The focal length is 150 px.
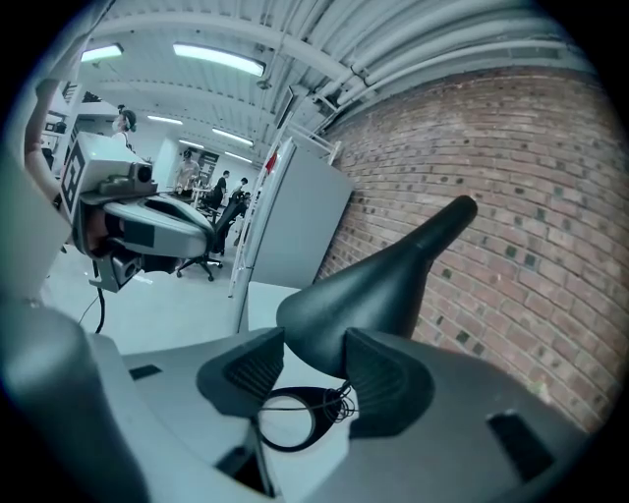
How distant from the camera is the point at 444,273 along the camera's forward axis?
1.596ft

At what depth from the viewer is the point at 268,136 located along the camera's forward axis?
3373 millimetres

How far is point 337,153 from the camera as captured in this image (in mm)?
1477

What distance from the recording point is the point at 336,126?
1763mm

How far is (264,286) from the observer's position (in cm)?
68.8

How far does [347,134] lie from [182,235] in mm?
1972

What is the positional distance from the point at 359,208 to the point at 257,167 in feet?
16.221

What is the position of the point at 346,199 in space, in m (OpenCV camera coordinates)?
(0.234, -0.376, 1.047)

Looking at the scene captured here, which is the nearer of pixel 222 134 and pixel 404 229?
pixel 404 229

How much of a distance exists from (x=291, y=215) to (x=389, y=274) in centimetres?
87.0

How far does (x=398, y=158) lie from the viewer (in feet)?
2.621

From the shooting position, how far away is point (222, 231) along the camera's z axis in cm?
163.8

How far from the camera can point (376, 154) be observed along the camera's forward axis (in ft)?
3.204

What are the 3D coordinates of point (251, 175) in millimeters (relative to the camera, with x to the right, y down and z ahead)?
(-2204, -2623, 4591)

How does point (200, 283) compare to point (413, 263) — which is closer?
point (413, 263)

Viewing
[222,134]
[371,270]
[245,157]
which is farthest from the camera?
[245,157]

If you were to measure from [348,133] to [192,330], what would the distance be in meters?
2.474

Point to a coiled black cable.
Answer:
(340, 404)
